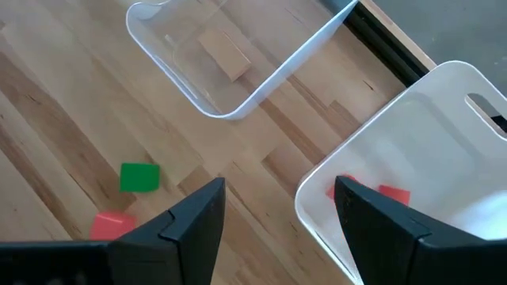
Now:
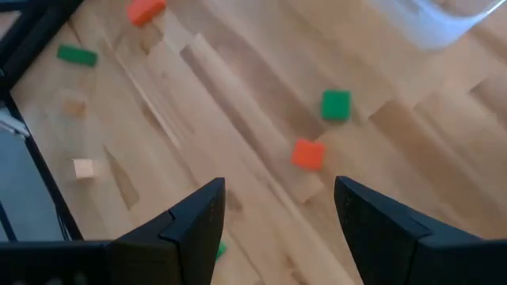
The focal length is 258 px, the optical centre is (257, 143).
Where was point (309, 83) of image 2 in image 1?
[120, 149]
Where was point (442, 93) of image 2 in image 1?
[240, 161]
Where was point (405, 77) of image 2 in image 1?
[210, 146]
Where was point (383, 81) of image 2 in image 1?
[191, 148]
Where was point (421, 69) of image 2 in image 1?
[223, 138]
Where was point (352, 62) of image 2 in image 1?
[162, 128]
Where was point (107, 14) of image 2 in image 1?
out of view
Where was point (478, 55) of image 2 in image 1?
[268, 127]
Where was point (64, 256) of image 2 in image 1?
on the gripper
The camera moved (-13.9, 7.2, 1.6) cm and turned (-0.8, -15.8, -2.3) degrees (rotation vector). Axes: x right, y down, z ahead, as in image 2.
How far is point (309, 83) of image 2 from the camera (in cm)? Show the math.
Match in image 1: (120, 149)
Lens distortion: small
With the camera's turn undone = (120, 149) rotated by (0.8, 15.8, 2.3) degrees = (201, 141)
Disparity in x = 201 - 309 = -108 px
Pixels from centre = 201 - 257 = -56 px
Depth = (focal length * move right - pixels from centre * move ahead) / disparity = (258 * (-13.9) - (-56) * 1.6) / (-108) = (-3586.2 - (-89.6)) / (-108) = -3496.6 / (-108) = 32.4 cm
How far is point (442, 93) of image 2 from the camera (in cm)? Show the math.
Match in image 1: (240, 161)
Lens distortion: small
With the camera's turn undone = (240, 161) rotated by (0.8, 15.8, 2.3) degrees = (311, 158)
Disparity in x = 311 - 442 = -131 px
Pixels from centre = 311 - 257 = 54 px
Depth = (focal length * move right - pixels from centre * move ahead) / disparity = (258 * (-13.9) - 54 * 1.6) / (-131) = (-3586.2 - 86.4) / (-131) = -3672.6 / (-131) = 28.0 cm
